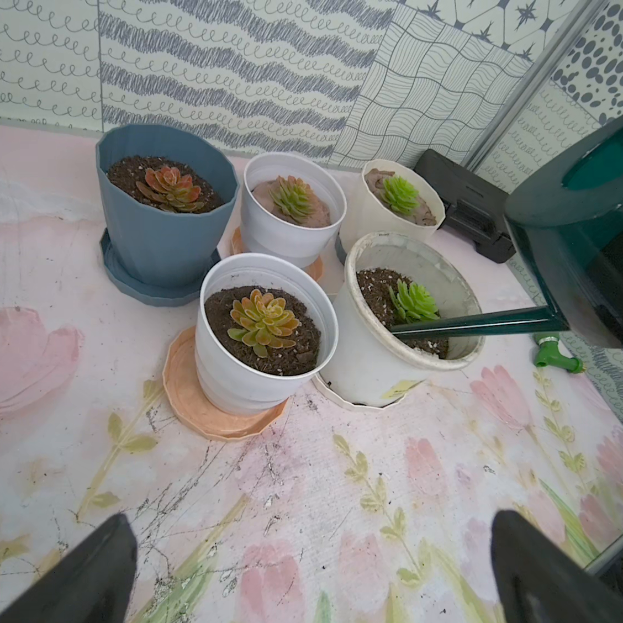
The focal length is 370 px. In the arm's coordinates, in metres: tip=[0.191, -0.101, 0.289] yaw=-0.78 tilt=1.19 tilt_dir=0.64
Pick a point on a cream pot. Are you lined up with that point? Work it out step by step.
Cream pot: at (369, 367)
Going straight down, the gripper lands at: (192, 615)
Gap right in the image ≈ 0.128 m
Gap up in the image ≈ 0.190 m
Image right, in the arm's axes = (cos(yaw), sin(yaw)) = (cos(-0.78), sin(-0.78)) = (0.711, -0.703)
Image up, in the arm's axes = (-sin(yaw), cos(yaw)) = (0.703, 0.711)
Move = gap right × image right + gap up × image up = 0.128 × (0.711, -0.703) + 0.190 × (0.703, 0.711) = (0.225, 0.045) m
Goal = tip + move = (0.191, -0.101) + (0.225, 0.045) = (0.416, -0.056) m
Distance to move = √(0.225² + 0.045²) = 0.229 m
Lined up (within 0.02 m)? 0.229 ≥ 0.02, so no
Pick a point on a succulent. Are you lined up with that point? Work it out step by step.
Succulent: at (412, 299)
Going straight down, the gripper lands at: (192, 615)
Gap right in the image ≈ 0.170 m
Gap up in the image ≈ 0.260 m
Image right, in the arm's axes = (cos(yaw), sin(yaw)) = (cos(-0.78), sin(-0.78)) = (0.711, -0.703)
Image up, in the arm's axes = (-sin(yaw), cos(yaw)) = (0.703, 0.711)
Move = gap right × image right + gap up × image up = 0.170 × (0.711, -0.703) + 0.260 × (0.703, 0.711) = (0.304, 0.065) m
Goal = tip + move = (0.191, -0.101) + (0.304, 0.065) = (0.495, -0.036) m
Distance to move = √(0.304² + 0.065²) = 0.311 m
Lined up (within 0.02 m)? 0.311 ≥ 0.02, so no
